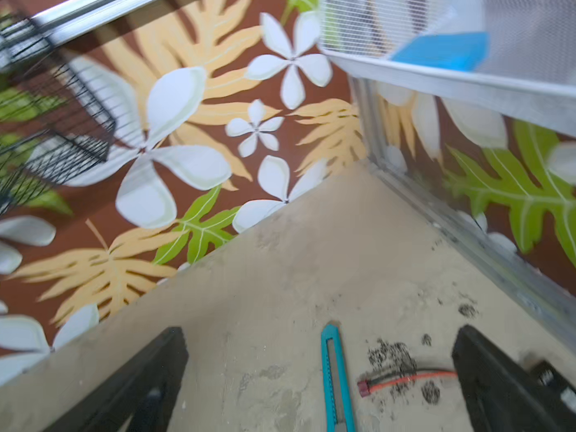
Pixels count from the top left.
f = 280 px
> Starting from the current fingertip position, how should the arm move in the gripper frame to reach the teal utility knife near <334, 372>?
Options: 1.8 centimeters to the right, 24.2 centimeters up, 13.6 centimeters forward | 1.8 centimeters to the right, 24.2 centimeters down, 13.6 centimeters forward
1.8 centimeters to the right, 24.2 centimeters down, 13.6 centimeters forward
